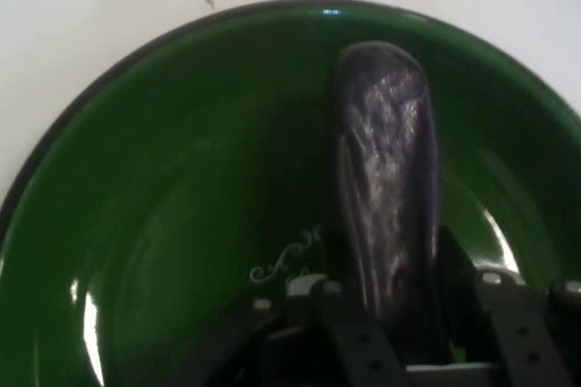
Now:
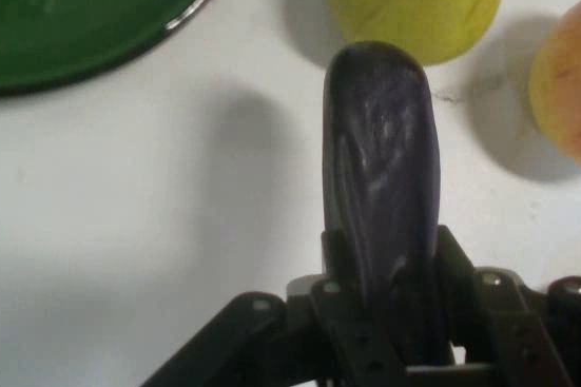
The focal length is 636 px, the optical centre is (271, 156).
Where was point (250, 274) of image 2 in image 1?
out of view
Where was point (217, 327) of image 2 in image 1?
on the gripper
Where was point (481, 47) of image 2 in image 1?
out of view
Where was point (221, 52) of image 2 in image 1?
out of view
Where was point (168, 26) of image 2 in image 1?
out of view
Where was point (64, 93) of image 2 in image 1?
out of view
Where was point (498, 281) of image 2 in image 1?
on the gripper
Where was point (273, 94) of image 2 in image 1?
out of view
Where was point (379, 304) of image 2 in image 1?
moved
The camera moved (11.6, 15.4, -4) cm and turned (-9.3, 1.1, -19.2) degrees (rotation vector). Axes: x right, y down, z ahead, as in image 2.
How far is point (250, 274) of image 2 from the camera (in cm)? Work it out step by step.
In image 1: out of view, so can't triangulate
Estimated depth: about 27.8 cm
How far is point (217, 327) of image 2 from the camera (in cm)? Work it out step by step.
In image 1: it moves with the camera, so can't triangulate
Estimated depth: about 12.3 cm
